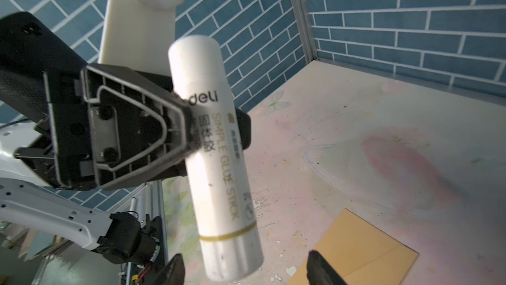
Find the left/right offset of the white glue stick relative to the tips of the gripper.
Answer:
left by 0.009 meters
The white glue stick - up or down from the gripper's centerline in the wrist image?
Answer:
up
